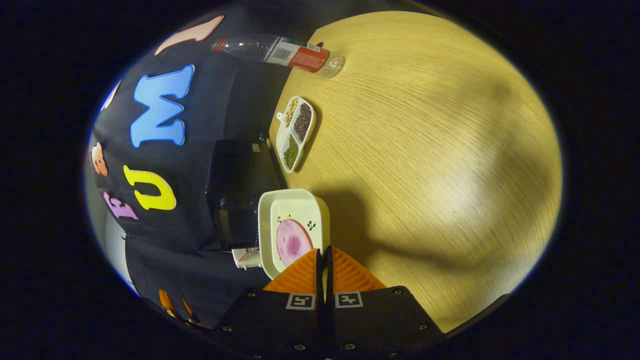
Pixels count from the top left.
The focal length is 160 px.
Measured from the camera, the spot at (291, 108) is thirty-one centimetres away.
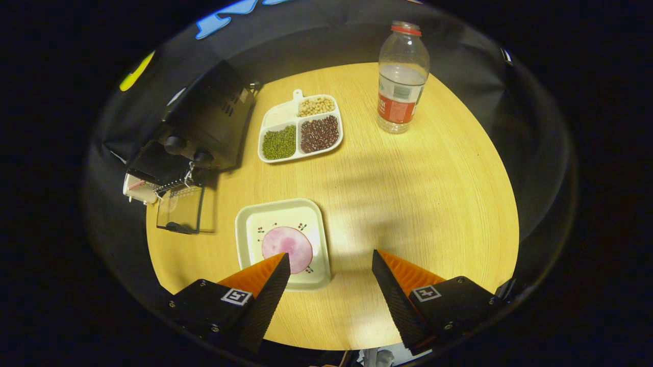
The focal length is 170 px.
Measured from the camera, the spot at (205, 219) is twenty-eight centimetres away.
